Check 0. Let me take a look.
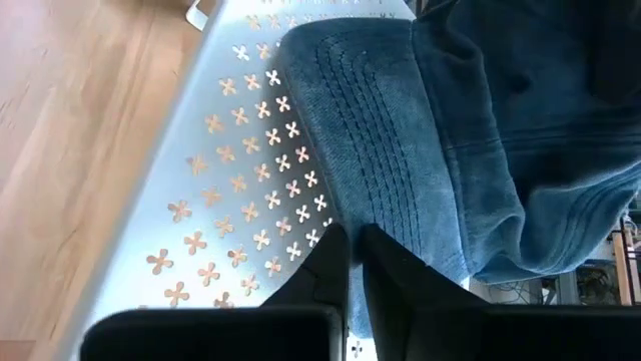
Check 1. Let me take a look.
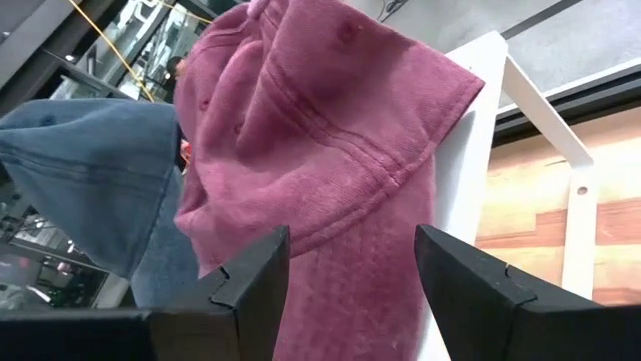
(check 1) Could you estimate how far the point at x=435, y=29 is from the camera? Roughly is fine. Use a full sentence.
Looking through the camera, the point at x=435, y=29 is about 2.16 metres away.
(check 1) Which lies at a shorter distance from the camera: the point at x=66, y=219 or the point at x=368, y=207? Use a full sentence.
Comparing how far the point at x=66, y=219 and the point at x=368, y=207 are from the camera, the nearer is the point at x=368, y=207.
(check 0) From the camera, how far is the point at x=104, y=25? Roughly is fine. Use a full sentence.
Looking through the camera, the point at x=104, y=25 is about 0.21 metres away.
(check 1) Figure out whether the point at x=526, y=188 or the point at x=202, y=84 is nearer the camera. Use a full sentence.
Between the point at x=526, y=188 and the point at x=202, y=84, the nearer to the camera turns out to be the point at x=202, y=84.
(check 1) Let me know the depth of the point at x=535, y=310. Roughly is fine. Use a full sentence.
The photo places the point at x=535, y=310 at a depth of 0.05 metres.
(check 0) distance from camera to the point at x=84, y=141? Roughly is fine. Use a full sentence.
The range from the camera to the point at x=84, y=141 is 0.19 metres.
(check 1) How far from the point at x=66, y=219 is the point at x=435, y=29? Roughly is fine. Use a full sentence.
Between the point at x=435, y=29 and the point at x=66, y=219, the distance is 2.38 metres.
